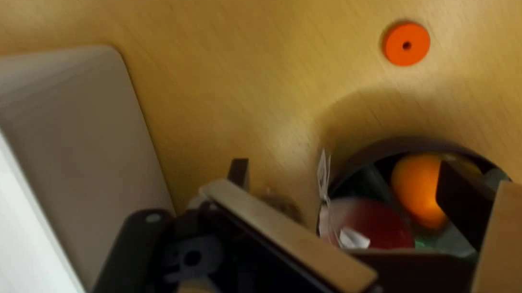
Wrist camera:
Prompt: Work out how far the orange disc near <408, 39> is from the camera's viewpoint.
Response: Its depth is about 28.6 centimeters.

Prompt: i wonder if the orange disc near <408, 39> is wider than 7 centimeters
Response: no

